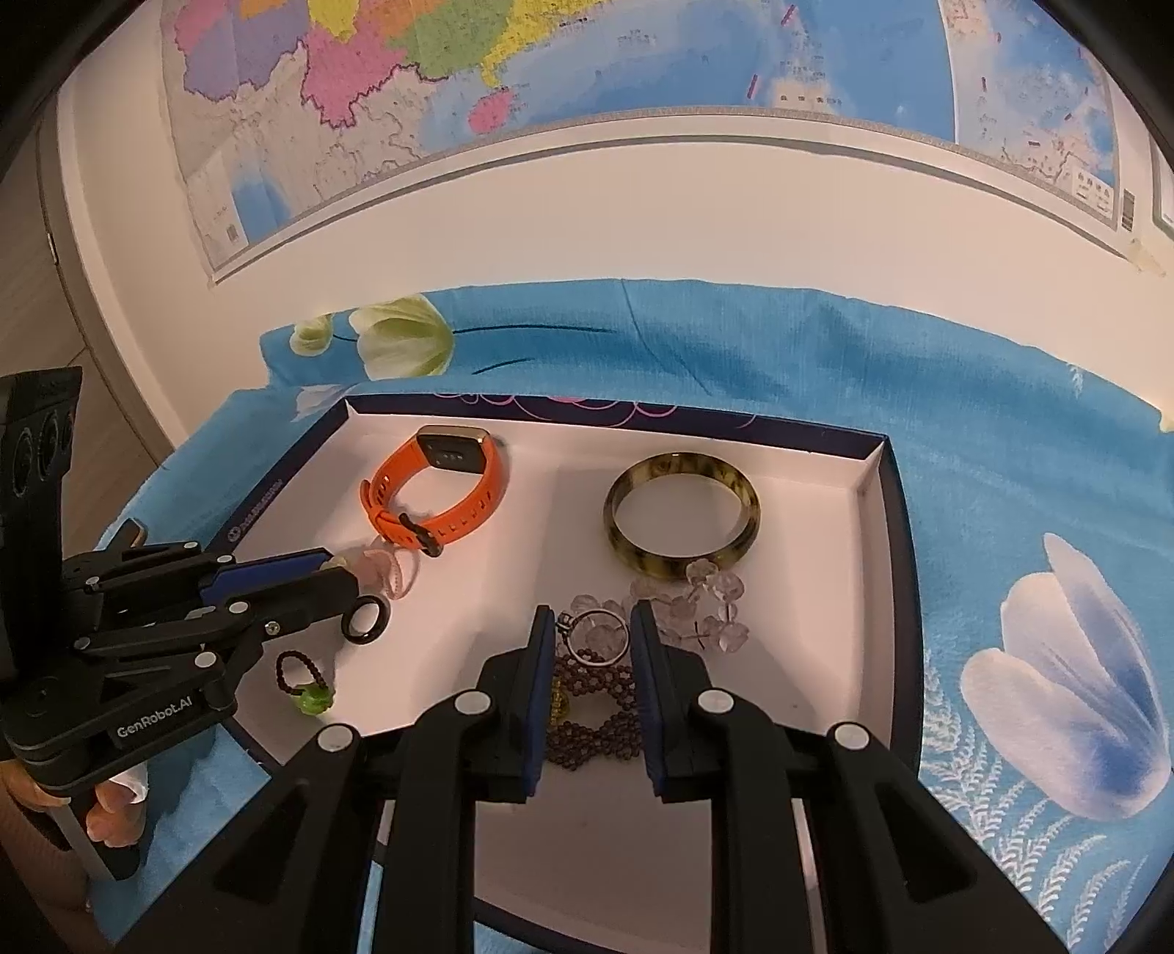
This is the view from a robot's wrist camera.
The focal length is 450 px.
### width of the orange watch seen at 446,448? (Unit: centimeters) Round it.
7 cm

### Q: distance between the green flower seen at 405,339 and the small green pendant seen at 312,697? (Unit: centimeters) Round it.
30 cm

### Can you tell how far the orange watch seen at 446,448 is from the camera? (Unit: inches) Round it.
8 in

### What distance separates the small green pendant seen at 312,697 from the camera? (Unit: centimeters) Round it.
13 cm

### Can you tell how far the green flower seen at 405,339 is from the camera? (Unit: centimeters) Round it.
34 cm

